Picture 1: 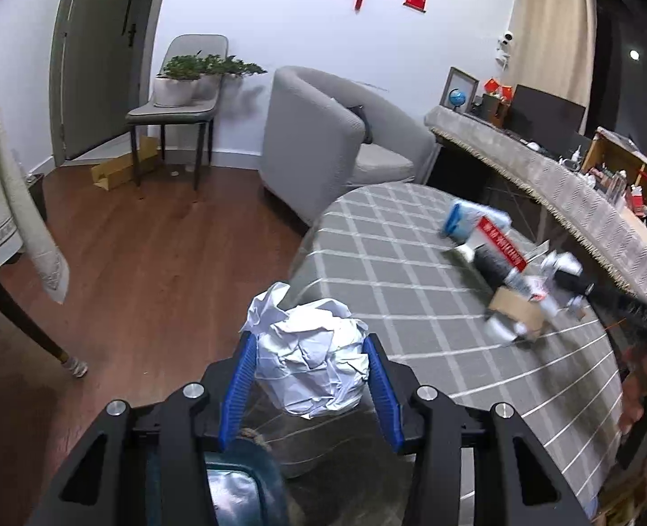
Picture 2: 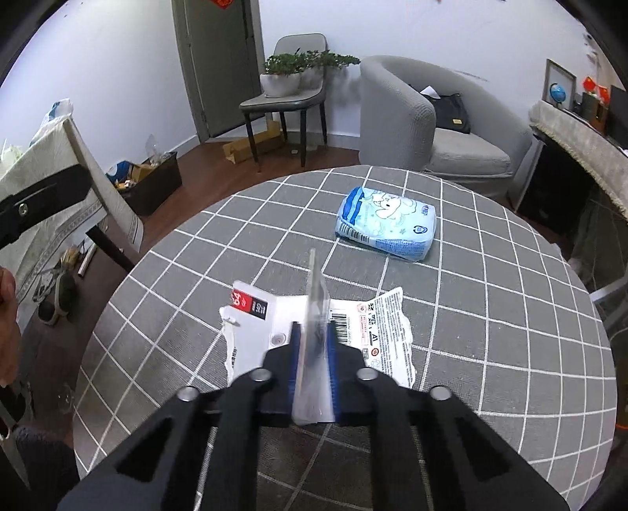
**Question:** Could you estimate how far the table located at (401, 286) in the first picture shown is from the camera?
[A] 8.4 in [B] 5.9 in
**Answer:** A

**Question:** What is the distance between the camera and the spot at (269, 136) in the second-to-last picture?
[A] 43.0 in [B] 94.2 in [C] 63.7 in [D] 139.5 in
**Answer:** A

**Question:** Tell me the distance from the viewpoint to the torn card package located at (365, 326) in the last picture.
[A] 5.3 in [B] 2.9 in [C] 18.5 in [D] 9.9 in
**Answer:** A

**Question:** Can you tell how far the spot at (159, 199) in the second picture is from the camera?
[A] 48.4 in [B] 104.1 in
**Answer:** A

